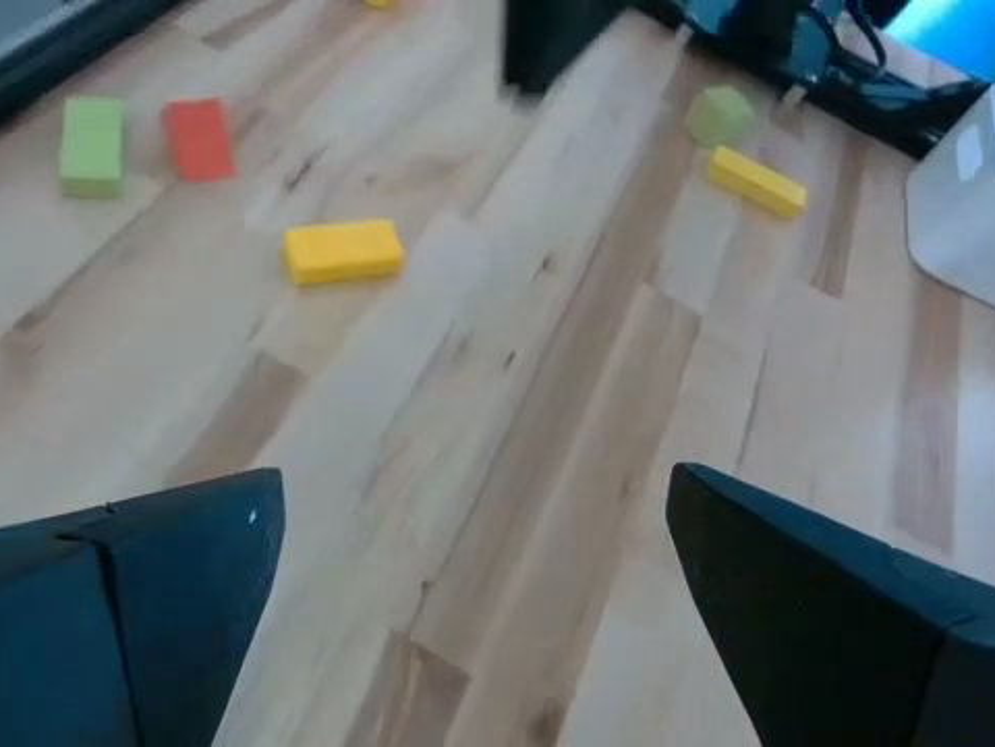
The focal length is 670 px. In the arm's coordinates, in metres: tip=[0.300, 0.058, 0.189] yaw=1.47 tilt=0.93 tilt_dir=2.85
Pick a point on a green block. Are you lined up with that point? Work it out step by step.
Green block: pixel (94, 115)
Spot straight below the gripper: (324, 677)
Offset right in the picture ≈ -0.152 m
Offset up in the picture ≈ 0.276 m
Picture right, in the arm's axes = (cos(yaw), sin(yaw)) = (cos(1.47), sin(1.47)) = (0.101, 0.995)
Picture up, in the arm's axes = (-sin(yaw), cos(yaw)) = (-0.995, 0.101)
Move = offset right × picture right + offset up × picture up = -0.152 × (0.101, 0.995) + 0.276 × (-0.995, 0.101) = (-0.290, -0.123) m
New position = tip + move = (0.300, 0.058) + (-0.290, -0.123) = (0.010, -0.065) m
Distance to move = √((-0.290)² + (-0.123)²) = 0.315 m
Lined up (within 0.02 m)? 0.315 ≥ 0.02, so no
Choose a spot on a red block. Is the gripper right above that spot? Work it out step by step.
Red block: pixel (191, 117)
Spot straight below the gripper: (324, 677)
Offset right in the picture ≈ -0.101 m
Offset up in the picture ≈ 0.284 m
Picture right, in the arm's axes = (cos(yaw), sin(yaw)) = (cos(1.47), sin(1.47)) = (0.101, 0.995)
Picture up, in the arm's axes = (-sin(yaw), cos(yaw)) = (-0.995, 0.101)
Move = offset right × picture right + offset up × picture up = -0.101 × (0.101, 0.995) + 0.284 × (-0.995, 0.101) = (-0.293, -0.072) m
New position = tip + move = (0.300, 0.058) + (-0.293, -0.072) = (0.007, -0.014) m
Distance to move = √((-0.293)² + (-0.072)²) = 0.302 m
Lined up (within 0.02 m)? 0.302 ≥ 0.02, so no
